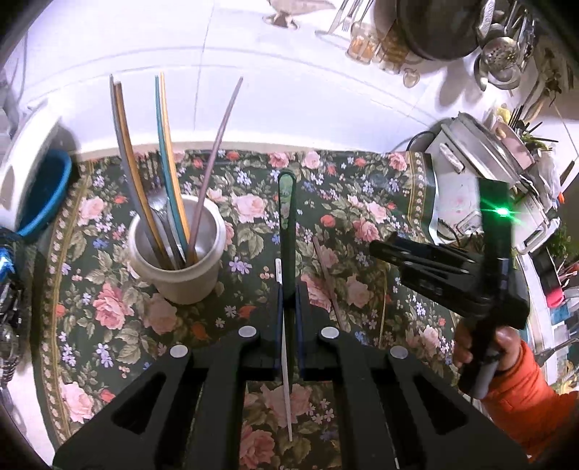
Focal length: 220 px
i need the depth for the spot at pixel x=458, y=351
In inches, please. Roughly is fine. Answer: It's about 6 inches away.
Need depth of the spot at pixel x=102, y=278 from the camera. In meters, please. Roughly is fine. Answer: Approximately 0.20 meters.
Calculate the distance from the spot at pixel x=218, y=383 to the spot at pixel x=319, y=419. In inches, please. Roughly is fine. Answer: ~9 inches
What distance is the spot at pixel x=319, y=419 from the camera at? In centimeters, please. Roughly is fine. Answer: Estimated at 19 centimeters.
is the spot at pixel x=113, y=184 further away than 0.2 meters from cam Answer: yes
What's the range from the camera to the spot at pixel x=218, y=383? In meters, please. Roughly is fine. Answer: About 0.05 meters from the camera.
